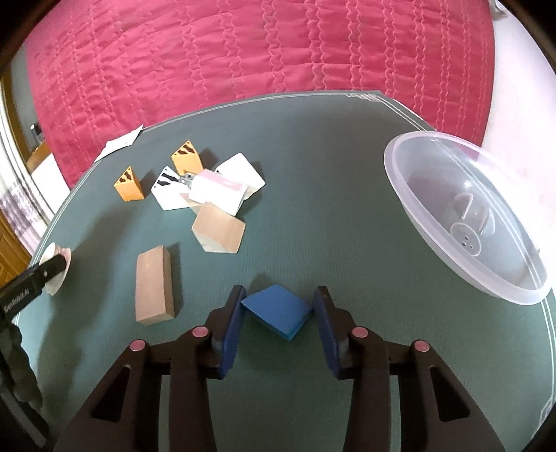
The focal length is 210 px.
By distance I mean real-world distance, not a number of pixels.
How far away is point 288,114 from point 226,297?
1.054 feet

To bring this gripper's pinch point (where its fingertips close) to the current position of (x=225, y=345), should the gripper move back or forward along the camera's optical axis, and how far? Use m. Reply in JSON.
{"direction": "back", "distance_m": 0.057}

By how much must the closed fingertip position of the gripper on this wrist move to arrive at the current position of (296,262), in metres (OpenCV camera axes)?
(0.011, -0.018, 0.018)

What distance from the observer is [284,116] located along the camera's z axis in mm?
326

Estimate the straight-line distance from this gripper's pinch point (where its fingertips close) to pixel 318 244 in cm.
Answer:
4.8

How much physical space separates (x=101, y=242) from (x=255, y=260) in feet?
0.63

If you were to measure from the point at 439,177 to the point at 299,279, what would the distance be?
0.648ft

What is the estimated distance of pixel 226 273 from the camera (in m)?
0.15

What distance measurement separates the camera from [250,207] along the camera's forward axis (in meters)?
0.19

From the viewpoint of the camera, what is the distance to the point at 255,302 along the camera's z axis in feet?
0.36

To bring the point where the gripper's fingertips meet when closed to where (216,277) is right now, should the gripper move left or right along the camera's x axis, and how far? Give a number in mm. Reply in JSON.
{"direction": "left", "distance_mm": 45}

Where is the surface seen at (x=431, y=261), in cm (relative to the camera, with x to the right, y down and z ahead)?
(11.5, 2.0, 13.1)

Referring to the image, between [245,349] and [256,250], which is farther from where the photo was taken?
[256,250]

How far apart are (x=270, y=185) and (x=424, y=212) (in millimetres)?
141

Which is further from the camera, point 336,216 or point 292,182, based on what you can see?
point 292,182

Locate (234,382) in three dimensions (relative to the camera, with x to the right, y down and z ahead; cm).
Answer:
(-2.5, 8.4, 10.0)

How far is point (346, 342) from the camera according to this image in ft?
0.23

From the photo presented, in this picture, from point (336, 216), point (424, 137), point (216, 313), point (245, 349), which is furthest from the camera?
point (424, 137)

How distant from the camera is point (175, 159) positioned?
0.22m

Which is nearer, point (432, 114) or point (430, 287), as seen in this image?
point (430, 287)

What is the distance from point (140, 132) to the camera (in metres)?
0.44

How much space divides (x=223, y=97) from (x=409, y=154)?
463 mm

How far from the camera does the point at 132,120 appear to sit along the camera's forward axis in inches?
17.60

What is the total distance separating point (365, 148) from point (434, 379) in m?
0.25

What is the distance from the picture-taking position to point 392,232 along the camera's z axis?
0.15m

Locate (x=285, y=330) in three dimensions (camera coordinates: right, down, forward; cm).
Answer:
(0.3, 4.8, 10.1)

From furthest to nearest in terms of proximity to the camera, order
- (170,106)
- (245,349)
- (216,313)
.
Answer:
(170,106) → (245,349) → (216,313)
